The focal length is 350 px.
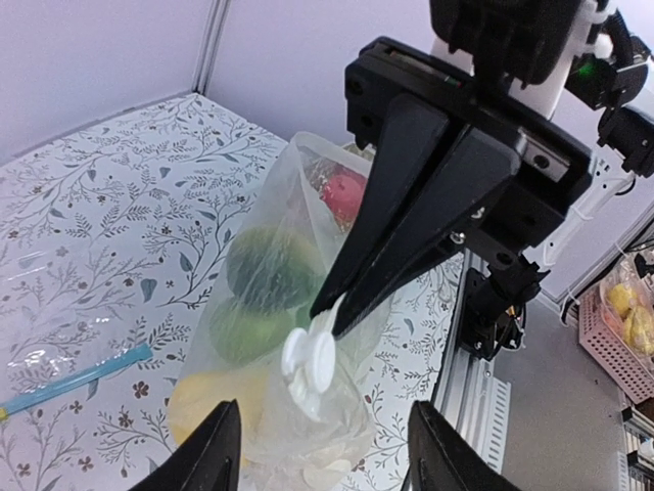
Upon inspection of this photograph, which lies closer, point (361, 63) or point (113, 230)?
point (361, 63)

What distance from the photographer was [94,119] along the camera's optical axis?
0.553 metres

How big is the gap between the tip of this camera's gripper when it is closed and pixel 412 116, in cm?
9.8

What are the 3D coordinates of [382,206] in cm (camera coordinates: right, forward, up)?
(1.8, 10.5, 1.1)

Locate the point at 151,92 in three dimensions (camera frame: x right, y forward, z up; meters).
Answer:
(-0.379, 0.656, 0.326)

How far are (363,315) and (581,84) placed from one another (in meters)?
0.192

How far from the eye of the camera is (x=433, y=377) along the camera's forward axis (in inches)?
16.59

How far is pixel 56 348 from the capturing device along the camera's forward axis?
267 millimetres

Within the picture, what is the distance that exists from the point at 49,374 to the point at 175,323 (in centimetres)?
15.0

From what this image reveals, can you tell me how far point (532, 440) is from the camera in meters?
0.390

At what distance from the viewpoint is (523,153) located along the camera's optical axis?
110mm

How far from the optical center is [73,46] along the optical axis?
0.414 meters

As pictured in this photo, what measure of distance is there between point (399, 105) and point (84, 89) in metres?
0.640

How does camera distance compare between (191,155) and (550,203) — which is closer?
(550,203)

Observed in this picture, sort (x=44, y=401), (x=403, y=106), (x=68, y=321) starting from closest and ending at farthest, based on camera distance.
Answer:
(x=403, y=106)
(x=44, y=401)
(x=68, y=321)

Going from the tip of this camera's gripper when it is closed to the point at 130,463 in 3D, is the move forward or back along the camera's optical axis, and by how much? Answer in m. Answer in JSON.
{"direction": "forward", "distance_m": 0.136}

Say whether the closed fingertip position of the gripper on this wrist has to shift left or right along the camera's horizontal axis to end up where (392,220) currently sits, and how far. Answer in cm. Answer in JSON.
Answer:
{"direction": "right", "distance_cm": 2.1}

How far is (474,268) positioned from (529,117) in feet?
1.939

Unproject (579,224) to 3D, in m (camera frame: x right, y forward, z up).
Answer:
(0.333, 0.370, 0.021)

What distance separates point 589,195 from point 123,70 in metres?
0.803

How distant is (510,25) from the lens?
67 millimetres

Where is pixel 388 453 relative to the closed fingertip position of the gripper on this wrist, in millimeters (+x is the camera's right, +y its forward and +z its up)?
(70, 232, -178)

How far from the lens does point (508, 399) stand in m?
0.432

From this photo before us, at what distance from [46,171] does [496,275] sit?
2.338 feet

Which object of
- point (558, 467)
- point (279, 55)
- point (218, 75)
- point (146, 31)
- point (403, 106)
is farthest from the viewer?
point (218, 75)

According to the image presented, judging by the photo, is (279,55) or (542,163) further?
(279,55)

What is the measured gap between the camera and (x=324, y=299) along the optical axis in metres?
0.106
